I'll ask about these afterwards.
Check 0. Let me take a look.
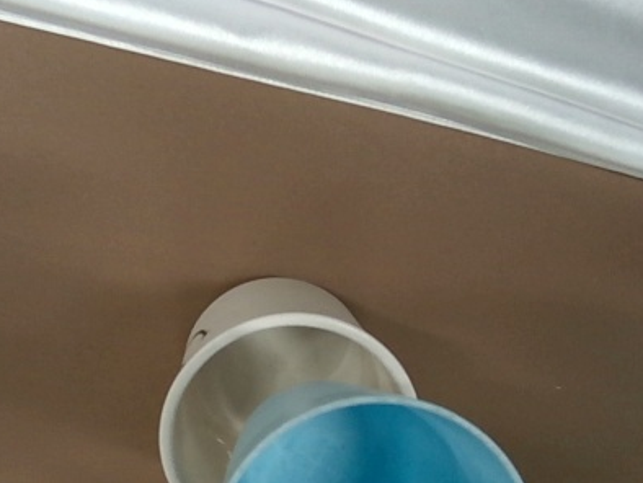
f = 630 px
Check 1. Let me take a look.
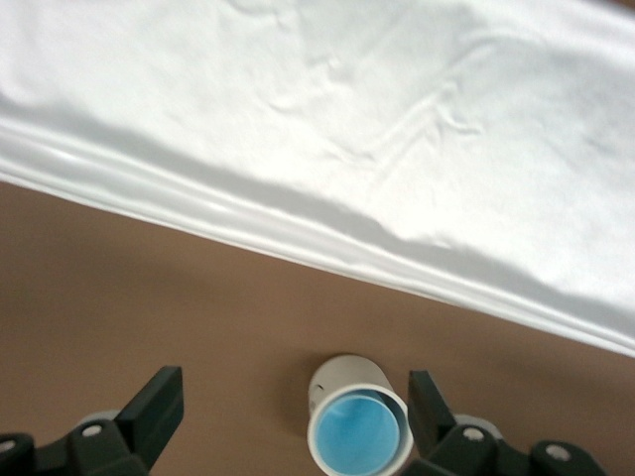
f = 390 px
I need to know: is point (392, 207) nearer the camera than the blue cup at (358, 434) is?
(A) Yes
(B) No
(B) No
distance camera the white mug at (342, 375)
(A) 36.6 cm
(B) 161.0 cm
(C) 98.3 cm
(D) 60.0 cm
(A) 36.6 cm
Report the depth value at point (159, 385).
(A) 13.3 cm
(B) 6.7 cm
(A) 13.3 cm
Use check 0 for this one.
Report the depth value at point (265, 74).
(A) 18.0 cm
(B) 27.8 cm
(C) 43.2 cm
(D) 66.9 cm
(B) 27.8 cm
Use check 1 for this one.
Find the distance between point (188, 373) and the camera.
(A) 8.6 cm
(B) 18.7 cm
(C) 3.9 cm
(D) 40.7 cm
(D) 40.7 cm
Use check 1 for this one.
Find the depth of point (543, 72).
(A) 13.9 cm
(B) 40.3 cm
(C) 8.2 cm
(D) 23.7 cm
(B) 40.3 cm
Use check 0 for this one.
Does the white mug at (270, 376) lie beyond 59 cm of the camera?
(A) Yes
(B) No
(B) No
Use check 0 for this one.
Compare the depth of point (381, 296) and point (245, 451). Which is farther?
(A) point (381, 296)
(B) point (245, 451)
(A) point (381, 296)
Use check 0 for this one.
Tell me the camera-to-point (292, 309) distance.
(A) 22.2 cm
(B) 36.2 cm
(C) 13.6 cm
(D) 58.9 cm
(A) 22.2 cm
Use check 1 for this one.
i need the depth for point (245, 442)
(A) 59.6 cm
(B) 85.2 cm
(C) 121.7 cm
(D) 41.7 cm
(D) 41.7 cm
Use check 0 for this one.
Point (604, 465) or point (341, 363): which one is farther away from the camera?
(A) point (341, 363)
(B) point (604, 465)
(B) point (604, 465)
